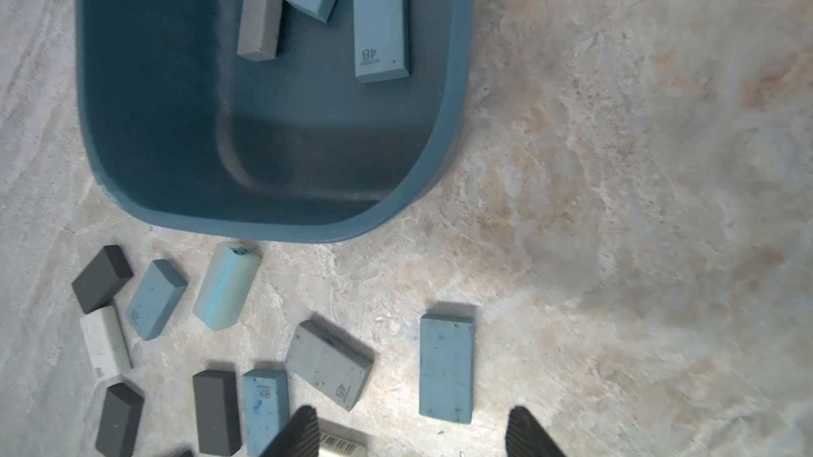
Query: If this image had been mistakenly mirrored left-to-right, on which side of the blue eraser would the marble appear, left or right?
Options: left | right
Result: left
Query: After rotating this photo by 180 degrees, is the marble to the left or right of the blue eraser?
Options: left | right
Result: left
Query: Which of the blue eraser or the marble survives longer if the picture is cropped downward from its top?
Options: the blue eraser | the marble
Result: the blue eraser
